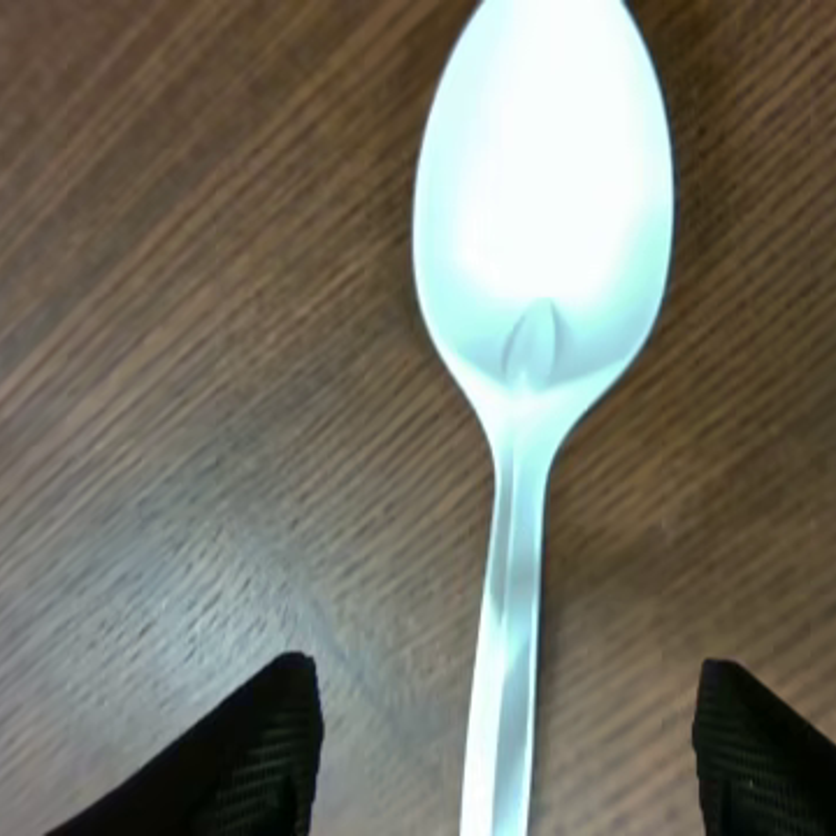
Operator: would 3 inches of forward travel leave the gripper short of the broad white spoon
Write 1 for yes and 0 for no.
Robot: 0
